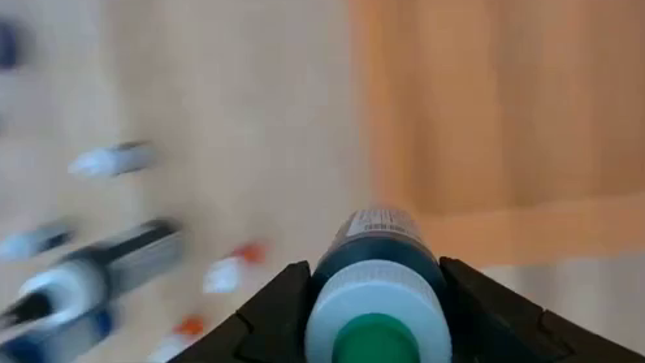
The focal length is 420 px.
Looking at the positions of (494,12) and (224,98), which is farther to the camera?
(224,98)

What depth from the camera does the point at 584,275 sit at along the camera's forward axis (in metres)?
0.235

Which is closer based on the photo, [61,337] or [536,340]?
[536,340]

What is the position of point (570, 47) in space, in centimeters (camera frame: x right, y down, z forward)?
(13.1, -7.1, 22.0)

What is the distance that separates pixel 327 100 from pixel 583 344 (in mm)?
212

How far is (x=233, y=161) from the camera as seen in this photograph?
0.278 m

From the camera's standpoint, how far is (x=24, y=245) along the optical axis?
0.908ft

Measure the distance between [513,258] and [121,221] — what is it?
26.9cm

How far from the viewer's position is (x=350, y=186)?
0.261 metres

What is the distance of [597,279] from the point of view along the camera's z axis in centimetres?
23.4

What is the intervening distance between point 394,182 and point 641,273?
147 mm

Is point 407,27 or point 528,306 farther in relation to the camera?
point 407,27

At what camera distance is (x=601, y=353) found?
58mm

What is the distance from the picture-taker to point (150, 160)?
0.913 feet

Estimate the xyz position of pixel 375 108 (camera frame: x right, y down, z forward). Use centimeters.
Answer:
(3.1, -4.3, 25.0)

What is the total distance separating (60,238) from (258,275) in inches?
5.74

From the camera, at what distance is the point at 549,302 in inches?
9.54
